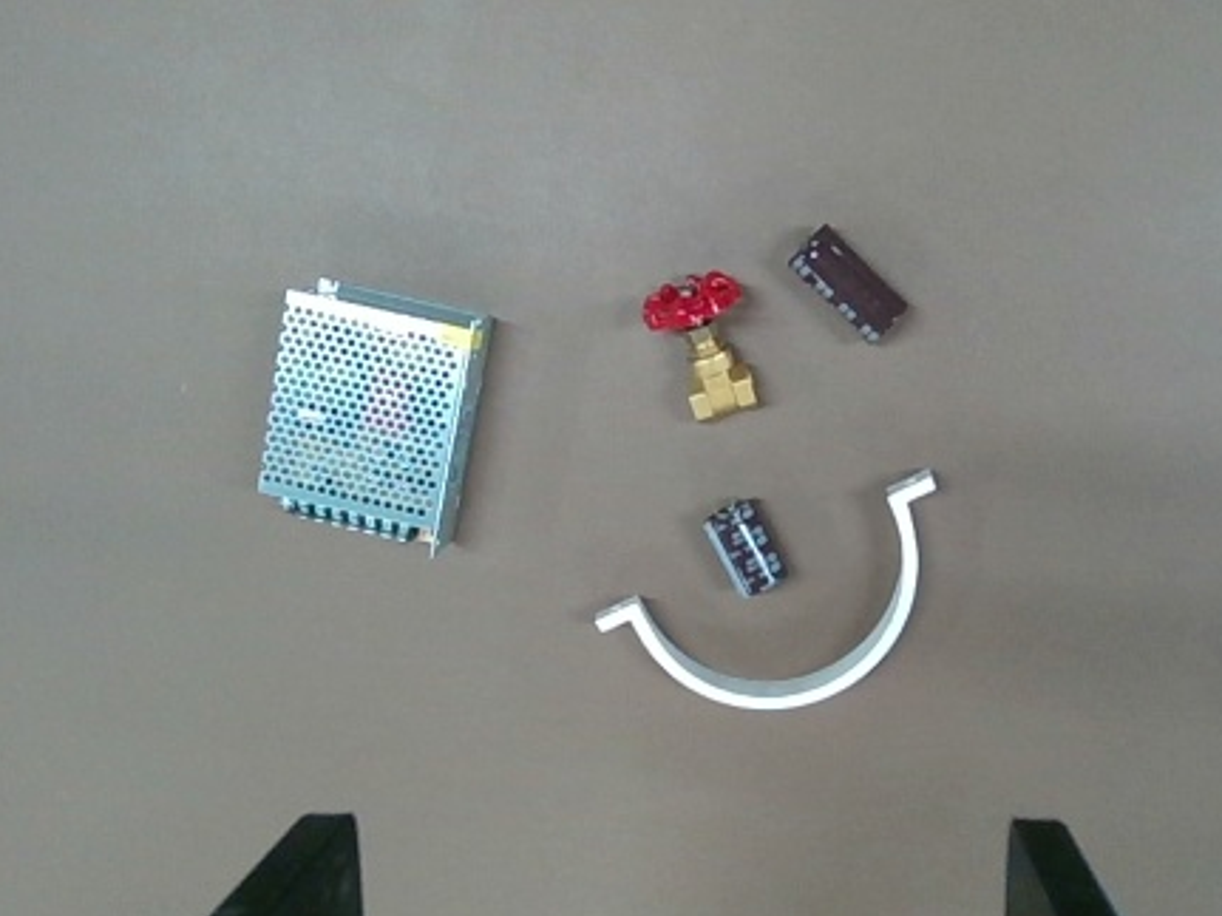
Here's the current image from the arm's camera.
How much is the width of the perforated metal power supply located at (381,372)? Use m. About 0.104 metres.
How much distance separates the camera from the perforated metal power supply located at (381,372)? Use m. About 0.571 metres.
